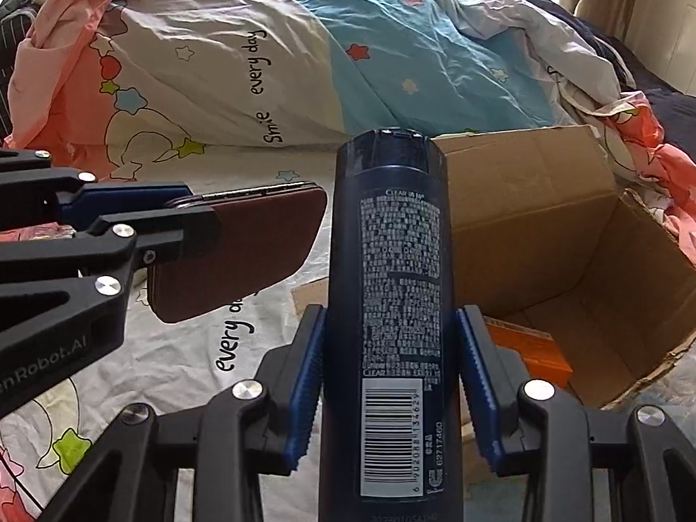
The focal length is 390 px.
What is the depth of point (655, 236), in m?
0.311
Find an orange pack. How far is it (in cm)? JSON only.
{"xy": [535, 348], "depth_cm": 33.1}
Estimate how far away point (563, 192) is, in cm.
32.5
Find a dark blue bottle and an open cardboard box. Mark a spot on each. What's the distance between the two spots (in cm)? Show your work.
Dark blue bottle: at (389, 328), depth ≈ 10.1 cm
Open cardboard box: at (609, 227), depth ≈ 36.4 cm
Offset across the image ≈ 23.3 cm
Depth offset = 36.4 − 10.1 = 26.3 cm
Total distance = √(offset across the image² + depth offset²) = √(23.3² + 26.3²) = 35.1 cm
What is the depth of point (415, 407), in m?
0.091
